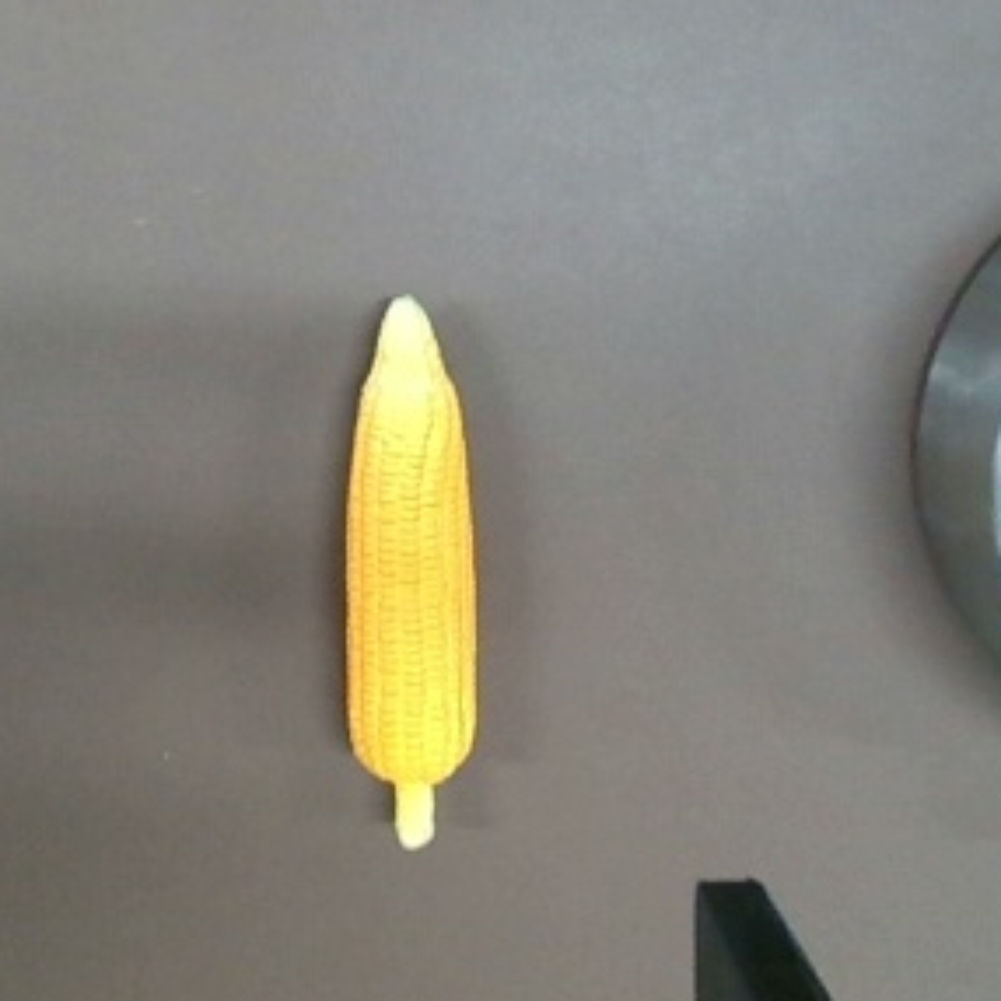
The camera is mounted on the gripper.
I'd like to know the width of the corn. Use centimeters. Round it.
Approximately 5 centimetres.

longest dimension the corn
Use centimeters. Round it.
Approximately 21 centimetres.

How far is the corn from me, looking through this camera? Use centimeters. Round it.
Approximately 48 centimetres.

